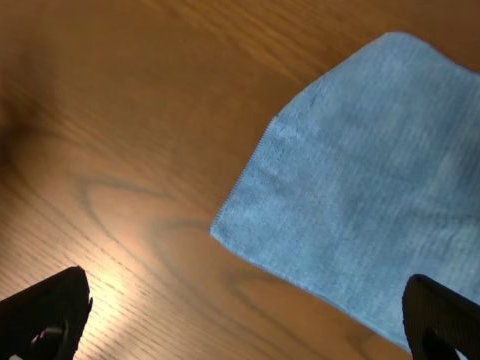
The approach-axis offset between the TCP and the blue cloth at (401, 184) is 24.1 cm.
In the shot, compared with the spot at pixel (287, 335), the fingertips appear higher.
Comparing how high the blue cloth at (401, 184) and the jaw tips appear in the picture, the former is higher.
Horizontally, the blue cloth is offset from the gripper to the right.
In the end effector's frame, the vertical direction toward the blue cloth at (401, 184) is down.
